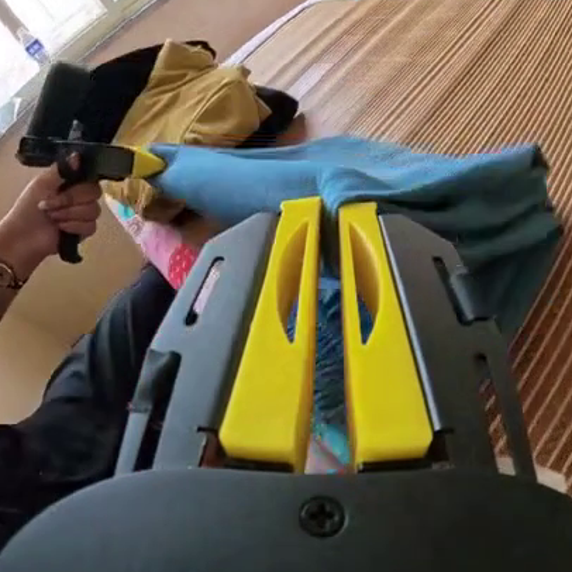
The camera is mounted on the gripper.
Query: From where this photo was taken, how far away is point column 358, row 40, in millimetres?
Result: Approx. 693 mm
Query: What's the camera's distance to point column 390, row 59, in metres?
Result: Approx. 0.589 m
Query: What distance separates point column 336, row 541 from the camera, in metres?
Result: Approx. 0.048 m
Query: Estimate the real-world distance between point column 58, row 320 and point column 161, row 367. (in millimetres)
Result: Approx. 1770 mm
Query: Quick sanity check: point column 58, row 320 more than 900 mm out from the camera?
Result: Yes
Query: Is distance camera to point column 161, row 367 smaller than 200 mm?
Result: Yes
